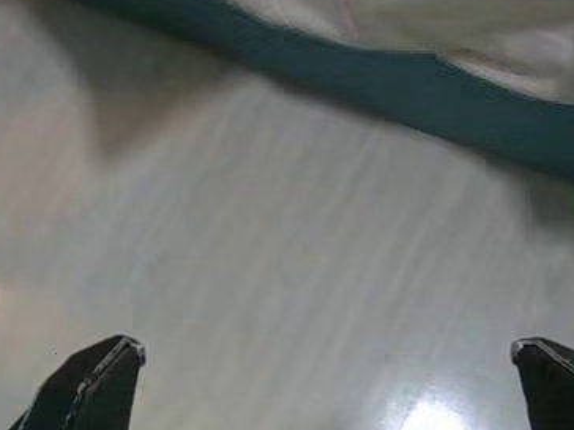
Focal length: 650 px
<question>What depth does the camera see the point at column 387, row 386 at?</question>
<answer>604 mm</answer>
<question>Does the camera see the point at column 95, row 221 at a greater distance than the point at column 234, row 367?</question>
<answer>yes</answer>
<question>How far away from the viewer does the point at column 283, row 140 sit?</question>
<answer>751 mm</answer>
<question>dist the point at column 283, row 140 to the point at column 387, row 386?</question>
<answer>306 mm</answer>
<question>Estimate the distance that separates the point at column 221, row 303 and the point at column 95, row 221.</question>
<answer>198 mm</answer>
